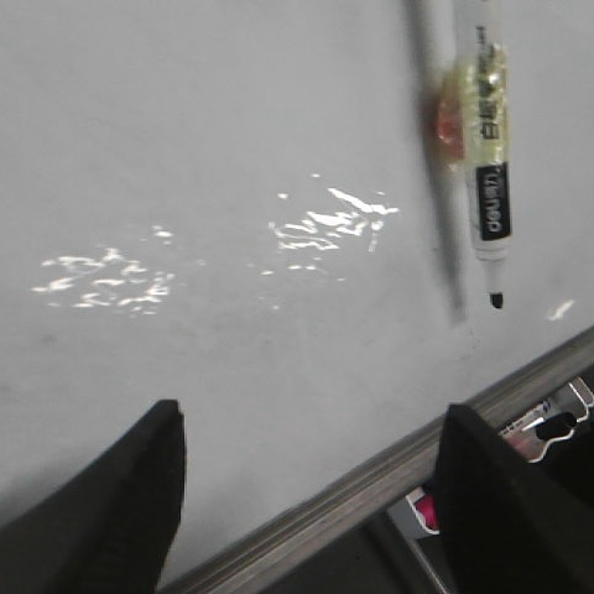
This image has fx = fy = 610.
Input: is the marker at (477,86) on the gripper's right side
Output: Yes
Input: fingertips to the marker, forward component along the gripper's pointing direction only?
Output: ~123 mm
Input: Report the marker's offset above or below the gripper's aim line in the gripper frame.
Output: 58 mm up
